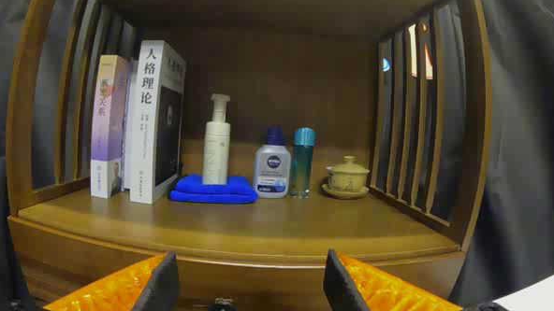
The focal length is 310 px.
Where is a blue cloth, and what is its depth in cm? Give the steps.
Position in the image: (196, 192)
Edge pixels: (175, 187), (255, 191)
Apparent span = sqrt((255 - 175)^2 + (191 - 187)^2) = 80 px
True span ≈ 12.6 cm
Depth = focal length * true span / apparent span = 310 * 12.6 / 80 = 48.8 cm
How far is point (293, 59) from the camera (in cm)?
64.7
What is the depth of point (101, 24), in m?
0.462
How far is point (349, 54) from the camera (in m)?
0.649
